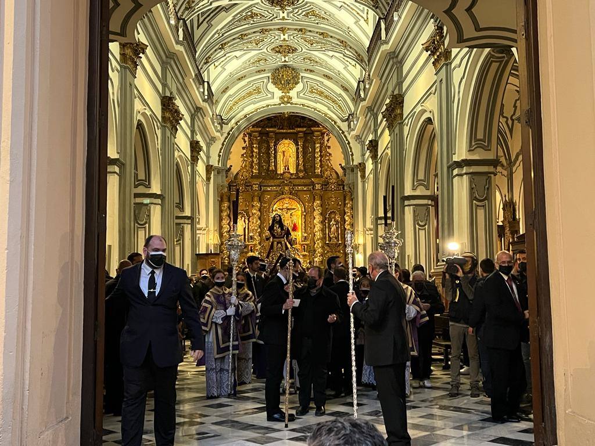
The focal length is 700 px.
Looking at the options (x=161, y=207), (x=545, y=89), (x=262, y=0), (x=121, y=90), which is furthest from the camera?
(x=262, y=0)

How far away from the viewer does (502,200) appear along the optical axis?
22.5 metres

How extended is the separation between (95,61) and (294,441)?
3.59 m

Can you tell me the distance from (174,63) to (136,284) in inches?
591

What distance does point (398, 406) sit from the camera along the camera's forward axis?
5496mm

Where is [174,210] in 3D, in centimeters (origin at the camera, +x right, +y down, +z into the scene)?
(-341, -35, 1928)

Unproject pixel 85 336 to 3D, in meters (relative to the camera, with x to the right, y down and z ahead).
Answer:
(-1.33, 0.71, 4.37)

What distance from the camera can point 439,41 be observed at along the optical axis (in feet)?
45.3

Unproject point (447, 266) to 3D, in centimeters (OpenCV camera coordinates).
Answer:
(192, 55, 893)

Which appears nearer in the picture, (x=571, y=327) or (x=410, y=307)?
(x=571, y=327)

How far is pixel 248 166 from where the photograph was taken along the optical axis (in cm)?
3622

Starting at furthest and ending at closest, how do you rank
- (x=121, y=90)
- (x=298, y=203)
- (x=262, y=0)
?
1. (x=298, y=203)
2. (x=262, y=0)
3. (x=121, y=90)

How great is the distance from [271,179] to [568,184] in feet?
107

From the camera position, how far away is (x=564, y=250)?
159 inches

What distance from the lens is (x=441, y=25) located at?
13.5 metres

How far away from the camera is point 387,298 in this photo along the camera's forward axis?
5555 millimetres

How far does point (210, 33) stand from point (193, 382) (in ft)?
51.0

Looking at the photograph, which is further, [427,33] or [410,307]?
[427,33]

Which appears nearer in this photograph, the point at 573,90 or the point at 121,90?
the point at 573,90

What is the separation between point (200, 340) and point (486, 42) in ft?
16.5

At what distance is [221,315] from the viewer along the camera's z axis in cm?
864

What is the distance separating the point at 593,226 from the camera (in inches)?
145

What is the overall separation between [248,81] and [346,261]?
946 centimetres
